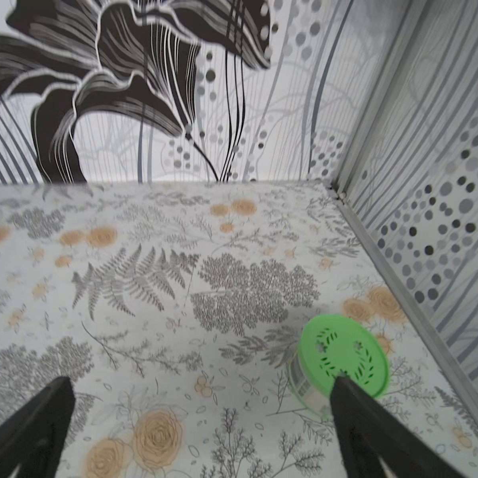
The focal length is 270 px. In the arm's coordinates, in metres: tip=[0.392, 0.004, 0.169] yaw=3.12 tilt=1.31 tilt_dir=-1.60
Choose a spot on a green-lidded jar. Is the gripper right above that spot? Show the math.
Green-lidded jar: pixel (342, 360)
Spot straight below the gripper: below the image
Offset right in the image ≈ 0.114 m
Offset up in the image ≈ 0.061 m
Image right, in the arm's axes = (cos(yaw), sin(yaw)) = (cos(3.12), sin(3.12)) = (-1.000, 0.022)
Image up, in the arm's axes = (-sin(yaw), cos(yaw)) = (-0.022, -1.000)
Move = offset right * image right + offset up * image up = 0.114 * (-1.000, 0.022) + 0.061 * (-0.022, -1.000) = (-0.115, -0.058) m
Goal = tip + move = (0.392, 0.004) + (-0.115, -0.058) = (0.277, -0.054) m
Length of the move = sqrt((-0.115)^2 + (-0.058)^2) = 0.129 m
Lined up (within 0.02 m)? 0.129 >= 0.02, so no
